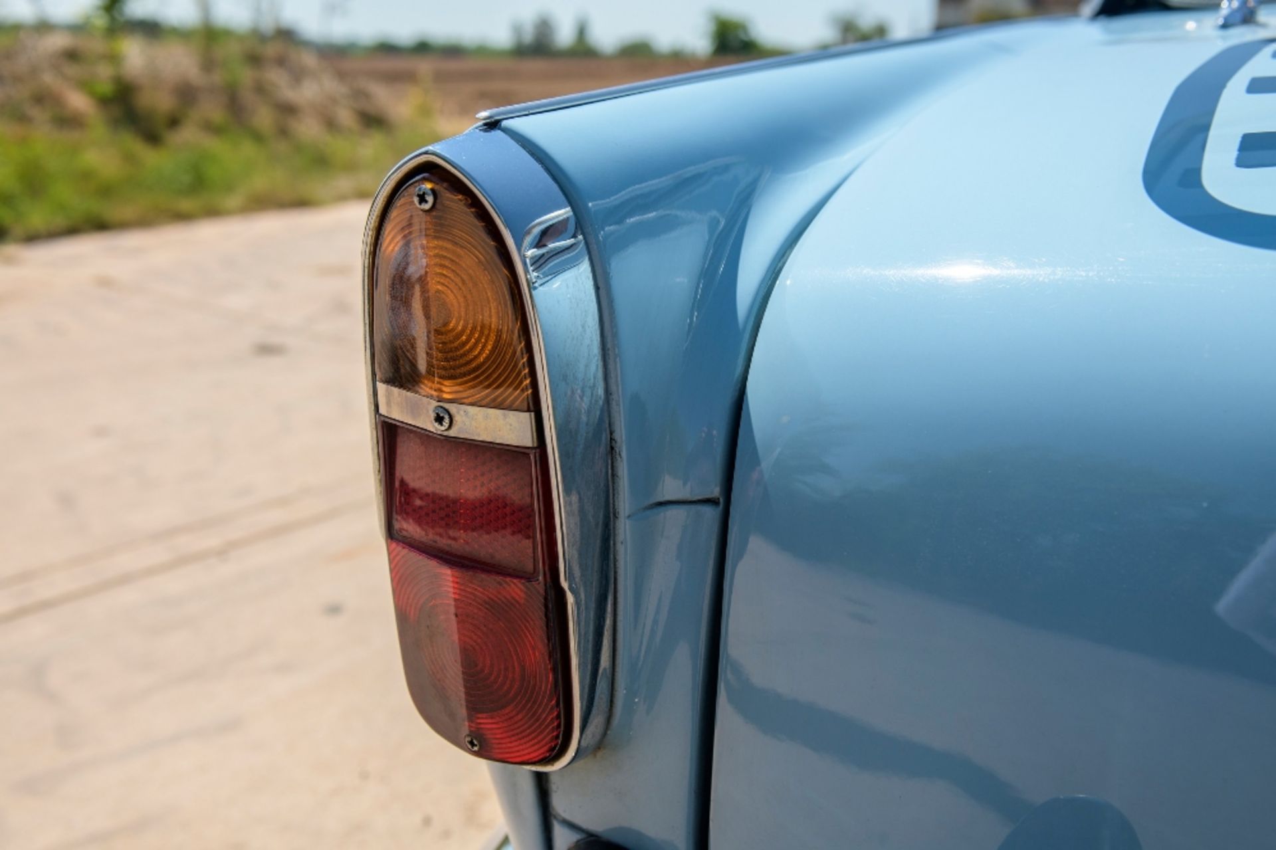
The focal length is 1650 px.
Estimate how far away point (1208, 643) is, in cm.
57.1
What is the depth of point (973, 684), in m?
0.610
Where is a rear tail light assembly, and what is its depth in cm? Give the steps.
Location: (464, 474)
Edges: (424, 162), (506, 759)
Size in the image = sqrt((506 - 424)**2 + (759 - 162)**2) = 603 px
Real size ~ 24.5 cm
Distance from the camera = focal length * real size / size in the image = 1650 * 24.5 / 603 = 67.0 cm
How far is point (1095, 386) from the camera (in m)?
0.600
